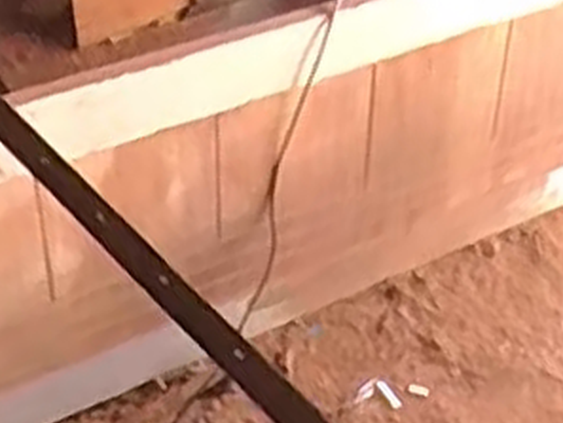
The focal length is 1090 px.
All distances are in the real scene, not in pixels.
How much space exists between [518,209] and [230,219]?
708 mm

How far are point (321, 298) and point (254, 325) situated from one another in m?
0.14

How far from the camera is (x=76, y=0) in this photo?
62.87 inches

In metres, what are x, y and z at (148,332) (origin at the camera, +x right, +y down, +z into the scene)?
(-0.212, 0.194, 1.733)

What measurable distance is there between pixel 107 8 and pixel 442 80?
0.58 metres

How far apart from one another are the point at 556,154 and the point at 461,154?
11.10 inches

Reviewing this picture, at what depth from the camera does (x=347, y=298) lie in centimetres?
196.3

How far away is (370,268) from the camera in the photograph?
1972mm

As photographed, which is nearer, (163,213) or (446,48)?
(163,213)

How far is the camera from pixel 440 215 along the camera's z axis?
2027 mm

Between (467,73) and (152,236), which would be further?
(467,73)

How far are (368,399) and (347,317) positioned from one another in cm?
19.1

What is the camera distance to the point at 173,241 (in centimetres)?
169.7

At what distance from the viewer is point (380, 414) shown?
5.827 feet

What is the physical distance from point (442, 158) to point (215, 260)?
466 millimetres

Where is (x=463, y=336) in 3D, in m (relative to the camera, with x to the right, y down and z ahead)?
(0.328, 0.226, 1.968)

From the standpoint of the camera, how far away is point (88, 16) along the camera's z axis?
1607 mm

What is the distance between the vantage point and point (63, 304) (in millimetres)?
1622

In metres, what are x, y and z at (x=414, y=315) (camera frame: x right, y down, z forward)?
(0.241, 0.189, 1.978)

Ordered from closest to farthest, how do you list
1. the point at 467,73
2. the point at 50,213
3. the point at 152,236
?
the point at 50,213, the point at 152,236, the point at 467,73

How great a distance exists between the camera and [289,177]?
1760 mm

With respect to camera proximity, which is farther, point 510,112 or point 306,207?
point 510,112

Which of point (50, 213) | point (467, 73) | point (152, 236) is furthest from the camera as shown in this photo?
point (467, 73)
